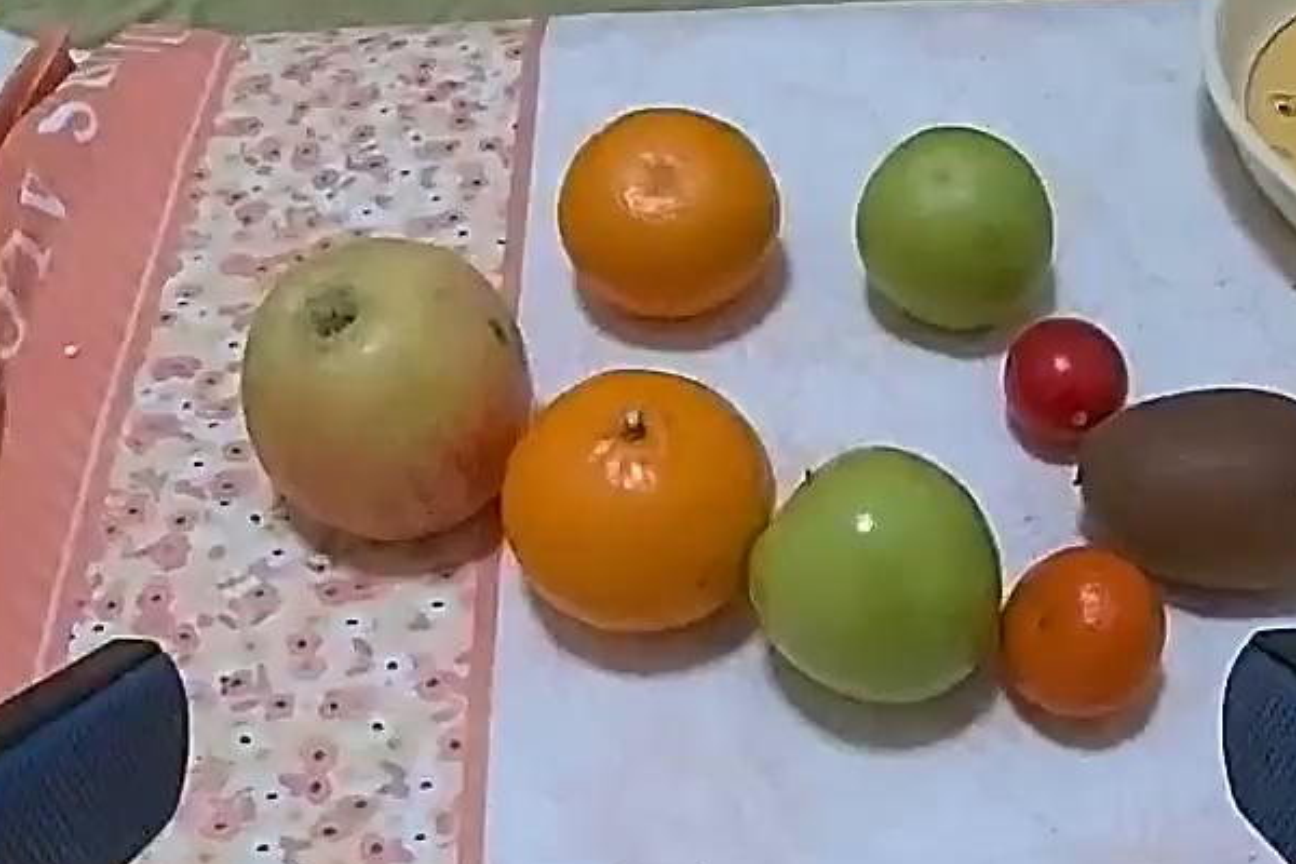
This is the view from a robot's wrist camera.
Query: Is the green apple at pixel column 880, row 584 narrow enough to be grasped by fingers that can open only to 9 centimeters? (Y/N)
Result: Y
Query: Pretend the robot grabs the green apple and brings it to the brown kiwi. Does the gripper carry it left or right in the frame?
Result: right
